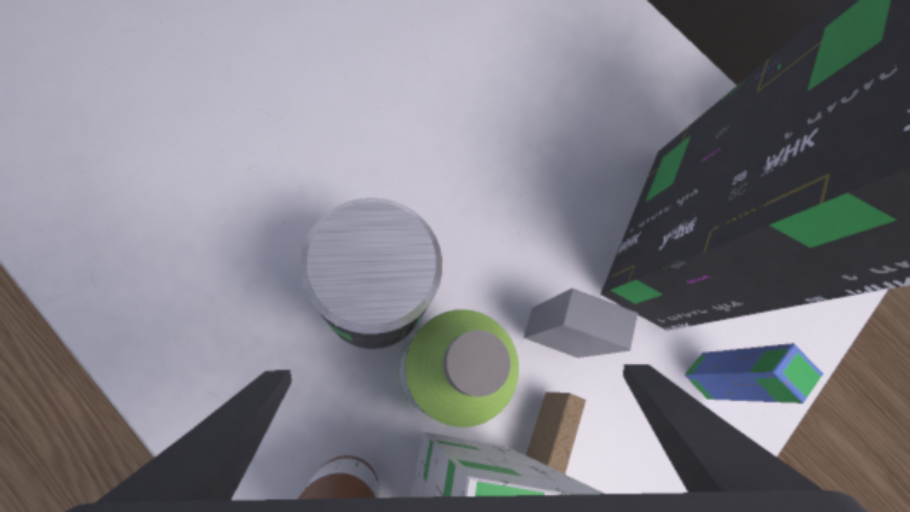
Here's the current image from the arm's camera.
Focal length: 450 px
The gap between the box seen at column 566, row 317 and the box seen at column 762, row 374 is 8.8 centimeters.
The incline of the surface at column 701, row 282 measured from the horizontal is 90°.
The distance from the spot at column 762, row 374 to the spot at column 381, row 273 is 25.0 centimeters.
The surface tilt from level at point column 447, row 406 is 55°.
